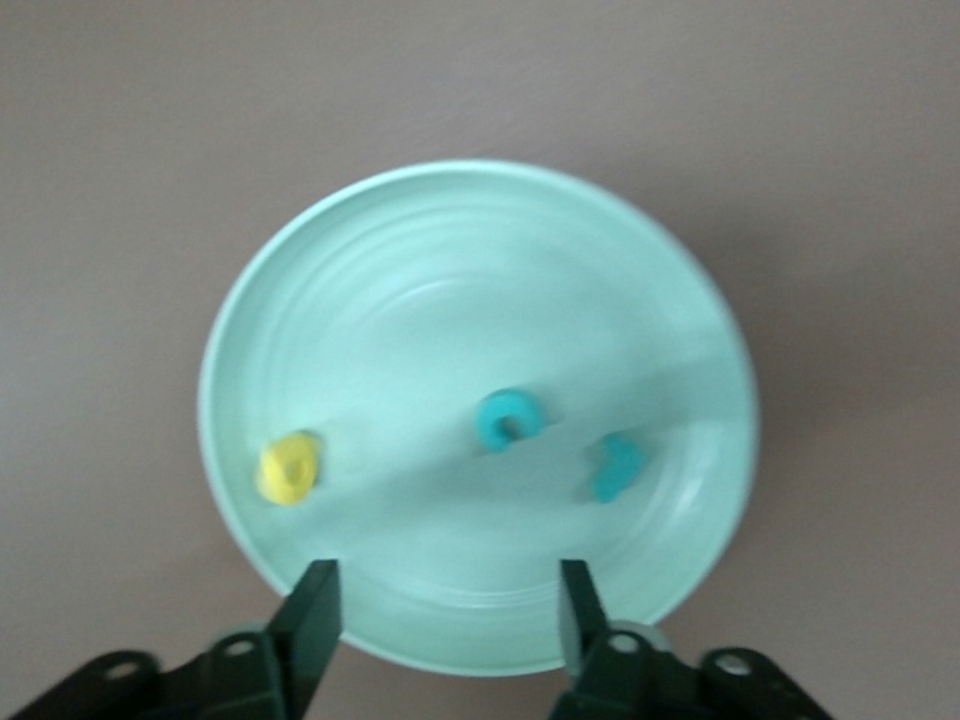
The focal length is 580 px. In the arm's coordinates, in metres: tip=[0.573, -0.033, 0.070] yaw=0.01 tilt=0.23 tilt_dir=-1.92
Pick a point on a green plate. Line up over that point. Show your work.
Green plate: at (480, 240)
Going straight down, the gripper lands at: (471, 475)
Error right in the picture: about 0.006 m
Error up in the picture: about 0.090 m
Picture right, in the arm's axes = (cos(yaw), sin(yaw)) = (cos(0.01), sin(0.01)) = (1.000, 0.010)
Picture up, in the arm's axes = (-sin(yaw), cos(yaw)) = (-0.010, 1.000)
Move = error right * picture right + error up * picture up = 0.006 * (1.000, 0.010) + 0.090 * (-0.010, 1.000) = (0.005, 0.090) m
Target = tip + move = (0.573, -0.033) + (0.005, 0.090) = (0.578, 0.057) m
Distance to move = sqrt(0.005^2 + 0.090^2) = 0.090 m
Lined up already (within 0.02 m)? 0.090 >= 0.02, so no
